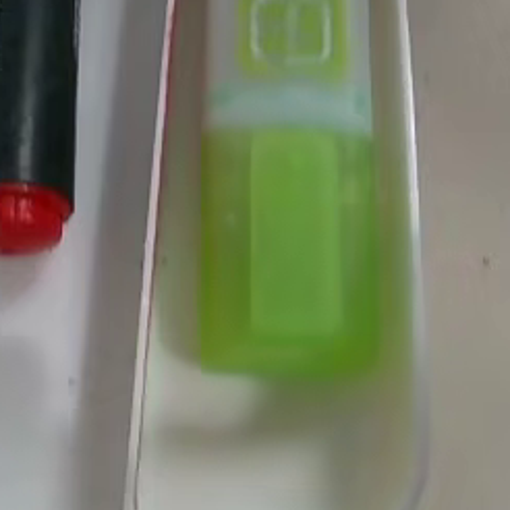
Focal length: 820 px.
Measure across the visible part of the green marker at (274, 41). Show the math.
Real size ~ 2.5 cm
Edge pixels: (208, 41), (367, 41)
Size in pixels = 367 - 208 = 159 px
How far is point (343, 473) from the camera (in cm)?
11.2
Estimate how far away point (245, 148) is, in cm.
11.9
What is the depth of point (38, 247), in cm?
12.1
